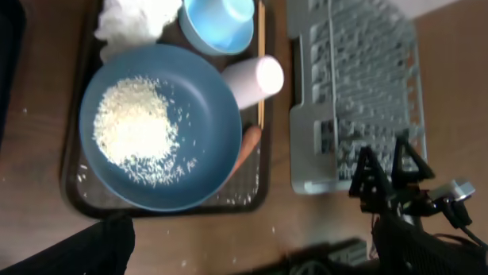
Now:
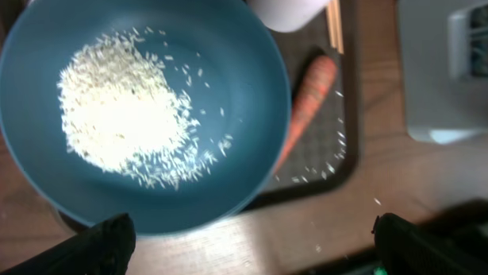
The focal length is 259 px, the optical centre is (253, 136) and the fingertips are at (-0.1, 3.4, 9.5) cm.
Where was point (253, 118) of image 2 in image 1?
[213, 152]
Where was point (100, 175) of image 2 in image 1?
[105, 163]
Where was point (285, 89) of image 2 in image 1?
[239, 137]
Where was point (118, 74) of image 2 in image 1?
[144, 100]
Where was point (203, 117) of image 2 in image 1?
[182, 142]
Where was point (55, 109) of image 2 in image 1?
[94, 109]
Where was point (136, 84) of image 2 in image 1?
[152, 109]
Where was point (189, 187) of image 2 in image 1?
[162, 188]
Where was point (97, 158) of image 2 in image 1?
[108, 150]
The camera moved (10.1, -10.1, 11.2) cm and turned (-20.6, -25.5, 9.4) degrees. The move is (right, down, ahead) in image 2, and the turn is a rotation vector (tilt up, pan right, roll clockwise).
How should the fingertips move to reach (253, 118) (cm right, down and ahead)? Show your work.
In image 1: (213, 152)
Lens distortion: small
With the camera's turn undone = (213, 152) rotated by (20.6, 25.5, -9.4) degrees = (328, 51)
Shift in x = 328 − 253 = 75 px
Pixels from centre = 328 − 253 = 75 px
Depth = (focal length × move right − pixels from centre × move ahead) ÷ shift = (259 × 10.1 − 75 × 11.2) ÷ 75 = (2615.9 − 840) ÷ 75 = 1775.9 ÷ 75 = 23.7 cm
Right of the camera = (x − centre x) × depth ÷ focal length = (253 − 253) × 23.7 ÷ 259 = 0.0 cm
Down from the camera = (y − centre y) × depth ÷ focal length = (118 − 136) × 23.7 ÷ 259 = -1.6 cm
Offset = (right, down, depth) − fingertips = (0.0, -1.6, 23.7) − (-0.1, 3.4, 9.5) = (0.1, -5.0, 14.2) cm
Between the fingers? no
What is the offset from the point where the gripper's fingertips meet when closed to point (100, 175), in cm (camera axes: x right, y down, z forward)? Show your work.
In image 1: (105, 163)
Lens distortion: small
With the camera's turn undone = (105, 163) rotated by (20.6, 25.5, -9.4) degrees = (231, 82)
Shift in x = 231 − 100 = 131 px
Pixels from centre = 231 − 253 = -22 px
Depth = (focal length × move right − pixels from centre × move ahead) ÷ shift = (259 × 10.1 − (-22) × 11.2) ÷ 131 = (2615.9 − (-246.4)) ÷ 131 = 2862.3 ÷ 131 = 21.8 cm
Right of the camera ≈ -13.0 cm
Down from the camera ≈ 3.3 cm
Offset = (right, down, depth) − fingertips = (-13.0, 3.3, 21.8) − (-0.1, 3.4, 9.5) = (-12.9, -0.1, 12.3) cm
Between the fingers? no
